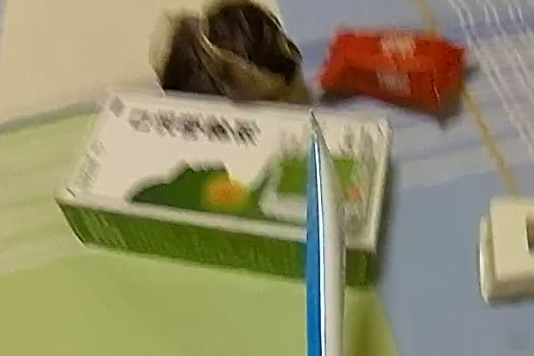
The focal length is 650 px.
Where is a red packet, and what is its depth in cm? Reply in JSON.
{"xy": [400, 67], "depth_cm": 26.3}
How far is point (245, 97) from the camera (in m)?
0.240
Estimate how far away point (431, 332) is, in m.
0.231
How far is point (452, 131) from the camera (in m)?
0.277
